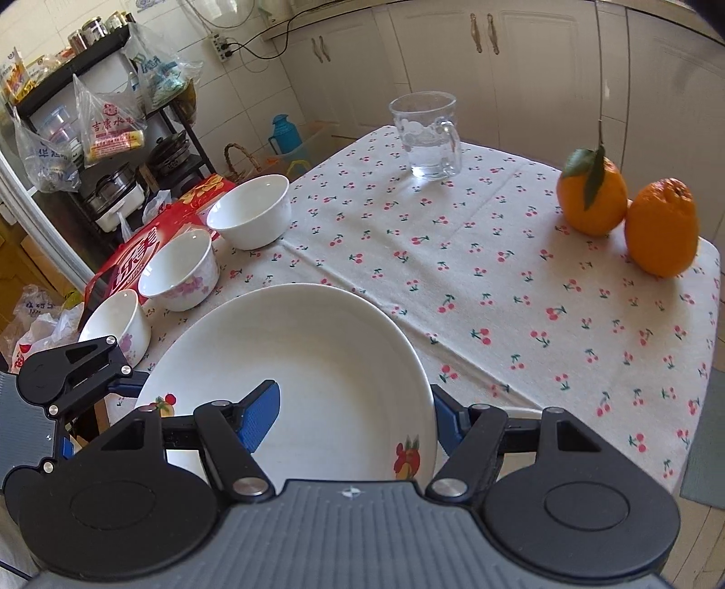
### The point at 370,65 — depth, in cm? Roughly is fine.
115 cm

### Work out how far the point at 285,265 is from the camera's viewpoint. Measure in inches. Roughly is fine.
14 in

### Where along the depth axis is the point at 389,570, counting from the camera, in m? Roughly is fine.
0.04 m

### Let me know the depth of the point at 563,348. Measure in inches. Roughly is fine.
9 in

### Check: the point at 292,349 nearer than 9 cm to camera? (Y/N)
N

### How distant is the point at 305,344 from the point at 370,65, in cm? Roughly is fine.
143 cm

